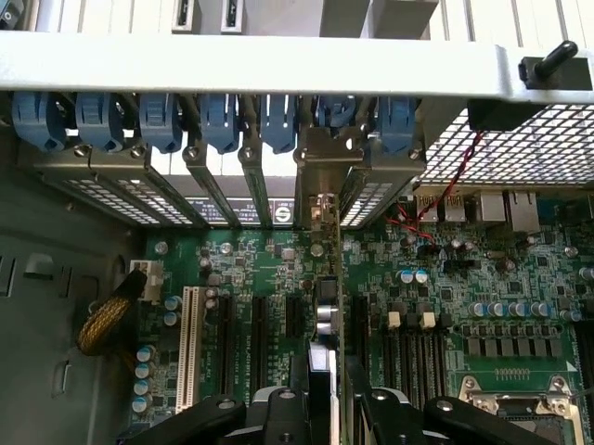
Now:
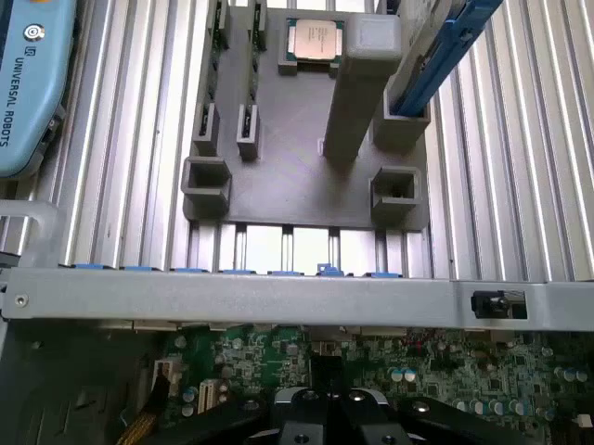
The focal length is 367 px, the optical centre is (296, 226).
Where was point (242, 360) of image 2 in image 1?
[232, 266]
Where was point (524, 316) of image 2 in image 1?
[588, 86]
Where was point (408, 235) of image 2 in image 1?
hidden
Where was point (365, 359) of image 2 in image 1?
[370, 262]
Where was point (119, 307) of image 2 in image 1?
[53, 73]
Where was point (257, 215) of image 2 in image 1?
hidden
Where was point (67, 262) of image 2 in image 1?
hidden
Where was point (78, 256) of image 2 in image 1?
hidden
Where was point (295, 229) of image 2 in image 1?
hidden
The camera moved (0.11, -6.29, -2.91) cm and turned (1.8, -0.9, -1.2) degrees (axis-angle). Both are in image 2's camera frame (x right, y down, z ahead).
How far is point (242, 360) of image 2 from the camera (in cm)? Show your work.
In image 1: (232, 266)
Lens distortion: small
Without the rotation = (232, 266) rotated by (-1.8, 0.9, 1.2) degrees = (237, 276)
Parallax in y = 276 - 360 = -84 px
Pixels from centre = 276 - 226 = 50 px
Depth = (focal length · move down - pixels from centre · move ahead) / parallax = (367 · (-6.29) - 50 · (-2.91)) / (-84) = (-2308.43 - (-145.5)) / (-84) = -2162.93 / (-84) = 25.7 cm
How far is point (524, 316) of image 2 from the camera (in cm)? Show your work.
In image 1: (588, 86)
Lens distortion: small
Without the rotation = (588, 86) rotated by (-1.8, 0.9, 1.2) degrees = (597, 104)
Parallax in y = 104 - 316 = -212 px
Pixels from centre = 104 - 226 = -122 px
Depth = (focal length · move down - pixels from centre · move ahead) / parallax = (367 · (-6.29) - (-122) · (-2.91)) / (-212) = (-2308.43 - 355.02) / (-212) = -2663.45 / (-212) = 12.6 cm
